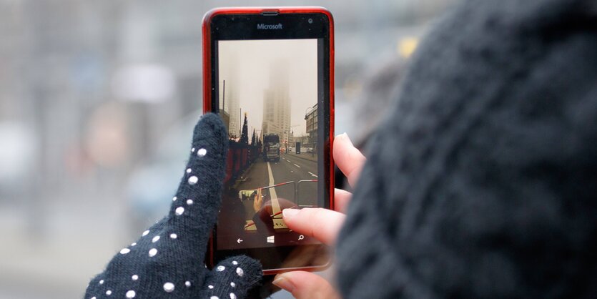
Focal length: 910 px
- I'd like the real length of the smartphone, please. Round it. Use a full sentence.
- The object referred to as the smartphone is roughly 14 centimetres long.
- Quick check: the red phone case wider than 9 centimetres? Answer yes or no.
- No.
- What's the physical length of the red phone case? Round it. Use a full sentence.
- Physically, the red phone case is about 14 centimetres in length.
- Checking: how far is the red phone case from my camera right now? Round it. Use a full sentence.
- The range from the camera to the red phone case is 49 centimetres.
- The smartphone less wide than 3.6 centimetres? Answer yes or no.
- No.
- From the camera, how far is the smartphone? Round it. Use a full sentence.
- In this image, the depth of the smartphone is roughly 49 centimetres.
